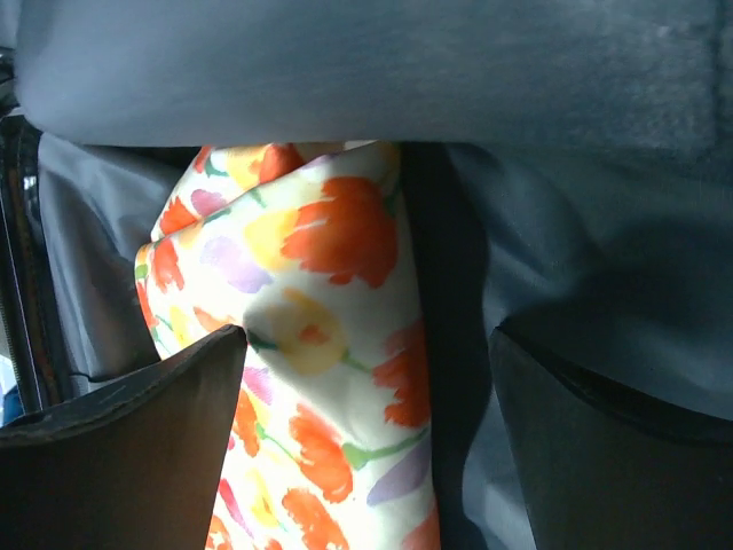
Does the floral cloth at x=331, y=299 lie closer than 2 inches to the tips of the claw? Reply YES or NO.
YES.

